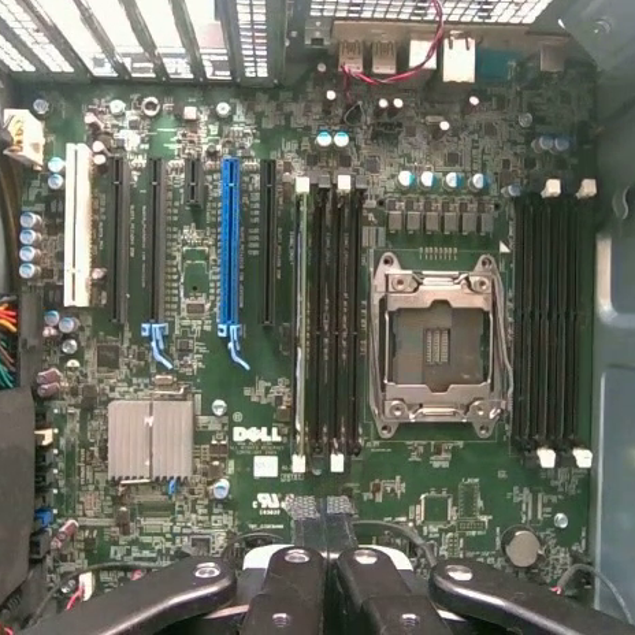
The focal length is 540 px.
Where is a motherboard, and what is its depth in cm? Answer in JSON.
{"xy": [301, 285], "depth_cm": 29.3}
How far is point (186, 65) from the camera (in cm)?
27.9
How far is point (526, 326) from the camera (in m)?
0.307
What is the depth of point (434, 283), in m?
0.303
